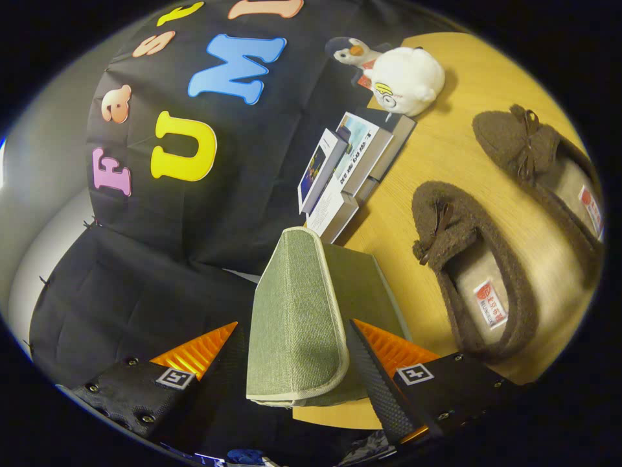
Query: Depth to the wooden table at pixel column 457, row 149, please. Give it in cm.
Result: The camera is 24 centimeters from the wooden table at pixel column 457, row 149.
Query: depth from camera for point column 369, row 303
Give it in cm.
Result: Depth: 26 centimeters.
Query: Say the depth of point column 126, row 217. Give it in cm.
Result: 82 centimeters, roughly.
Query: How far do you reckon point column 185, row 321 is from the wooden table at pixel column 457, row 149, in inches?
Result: 43 inches
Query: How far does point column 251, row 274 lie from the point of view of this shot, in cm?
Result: It's about 115 centimeters away.
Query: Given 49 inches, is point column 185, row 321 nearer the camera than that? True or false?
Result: true
